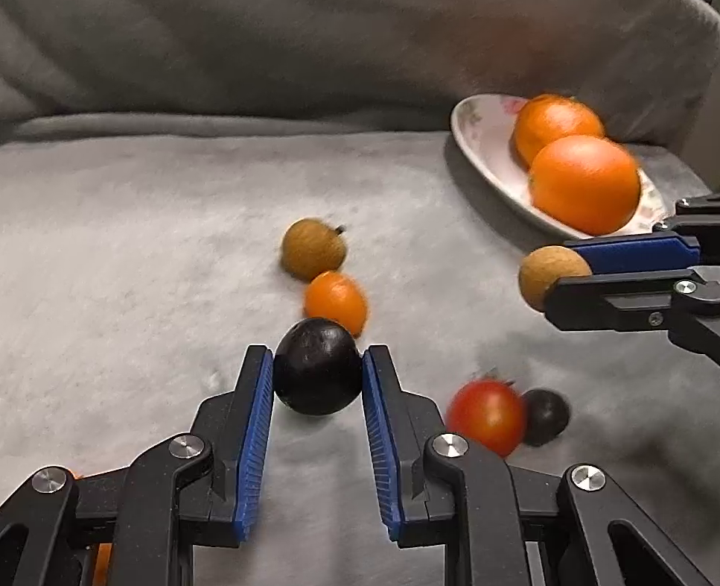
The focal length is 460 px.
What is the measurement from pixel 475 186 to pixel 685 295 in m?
0.20

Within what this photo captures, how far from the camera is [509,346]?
210 mm

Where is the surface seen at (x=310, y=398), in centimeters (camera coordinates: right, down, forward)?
(-1.3, 2.8, 11.7)

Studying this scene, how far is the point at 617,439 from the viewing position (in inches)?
7.23

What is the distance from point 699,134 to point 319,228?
2.047 ft

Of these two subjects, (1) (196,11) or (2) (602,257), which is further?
(1) (196,11)

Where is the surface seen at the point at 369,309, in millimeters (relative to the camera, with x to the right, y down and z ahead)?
(4, 8, 207)

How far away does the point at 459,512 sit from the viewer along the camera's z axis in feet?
0.23

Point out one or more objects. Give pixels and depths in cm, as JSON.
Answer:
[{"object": "red tomato", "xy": [488, 415], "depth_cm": 15.8}, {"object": "small orange fruit", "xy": [336, 302], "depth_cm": 18.6}, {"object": "longan", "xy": [547, 272], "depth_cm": 14.8}, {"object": "dark purple plum", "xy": [318, 380], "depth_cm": 11.5}]

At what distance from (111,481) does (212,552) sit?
0.07 m

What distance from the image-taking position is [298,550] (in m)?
0.13

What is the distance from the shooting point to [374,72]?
0.28m

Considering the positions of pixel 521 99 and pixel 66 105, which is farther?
pixel 521 99

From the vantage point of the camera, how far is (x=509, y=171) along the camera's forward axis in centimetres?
30.7

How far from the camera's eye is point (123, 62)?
0.21 metres

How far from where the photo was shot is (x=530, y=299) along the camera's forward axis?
6.06 inches

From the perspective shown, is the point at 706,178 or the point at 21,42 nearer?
the point at 21,42

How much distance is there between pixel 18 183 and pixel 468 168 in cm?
29.0
